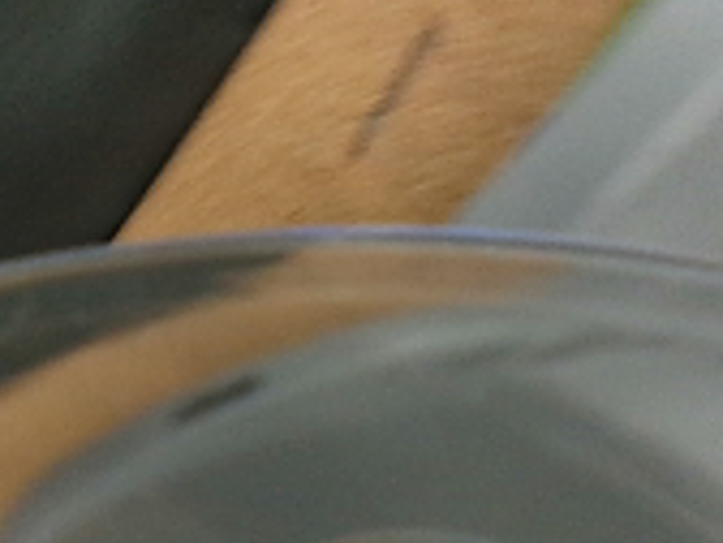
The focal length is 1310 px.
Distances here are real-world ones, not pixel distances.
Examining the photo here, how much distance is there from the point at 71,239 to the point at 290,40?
95 mm

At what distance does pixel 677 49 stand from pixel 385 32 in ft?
0.689

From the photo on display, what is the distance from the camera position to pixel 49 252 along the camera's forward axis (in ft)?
1.351

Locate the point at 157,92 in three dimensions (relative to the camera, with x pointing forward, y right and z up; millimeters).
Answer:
(386, -60, 53)

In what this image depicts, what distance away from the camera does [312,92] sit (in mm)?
389

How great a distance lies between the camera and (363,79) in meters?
0.380

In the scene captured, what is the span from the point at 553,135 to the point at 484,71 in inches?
7.25

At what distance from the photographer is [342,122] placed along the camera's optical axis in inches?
15.14

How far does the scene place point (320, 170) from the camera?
1.277 ft

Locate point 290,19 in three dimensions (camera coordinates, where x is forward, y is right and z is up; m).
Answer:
(0.393, -0.021, 0.075)

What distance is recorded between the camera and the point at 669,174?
18.2 cm

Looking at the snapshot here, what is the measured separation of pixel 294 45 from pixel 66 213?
8.7 centimetres

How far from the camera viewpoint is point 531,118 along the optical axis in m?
0.356

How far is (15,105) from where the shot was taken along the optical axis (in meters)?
0.347

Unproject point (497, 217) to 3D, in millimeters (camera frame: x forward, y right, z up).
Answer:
(186, 19, 8)

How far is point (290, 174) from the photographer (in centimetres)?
39.4

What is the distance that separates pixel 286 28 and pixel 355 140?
0.042 m

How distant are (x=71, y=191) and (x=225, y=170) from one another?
1.89 inches
